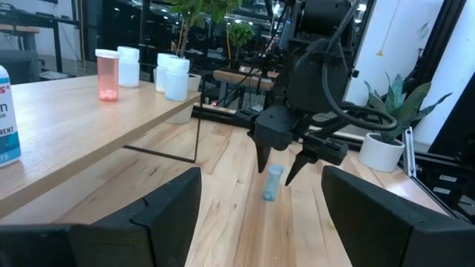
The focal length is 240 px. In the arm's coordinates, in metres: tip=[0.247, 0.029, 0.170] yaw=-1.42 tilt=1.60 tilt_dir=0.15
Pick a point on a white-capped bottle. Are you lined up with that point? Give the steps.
White-capped bottle: pixel (10, 151)
Going straight down, the gripper lands: below the picture
Offset right in the picture: about -0.150 m
Offset up in the picture: about 0.040 m
Picture right, in the arm's axes = (cos(yaw), sin(yaw)) = (cos(-1.42), sin(-1.42)) = (0.150, -0.989)
Picture up, in the arm's axes = (-sin(yaw), cos(yaw)) = (0.989, 0.150)
Move = offset right * picture right + offset up * picture up = -0.150 * (0.150, -0.989) + 0.040 * (0.989, 0.150) = (0.017, 0.154) m
New position = tip + move = (0.247, 0.029) + (0.017, 0.154) = (0.264, 0.183) m
Length of the move = sqrt(0.017^2 + 0.154^2) = 0.155 m
Lined up (within 0.02 m)? 0.155 >= 0.02, so no
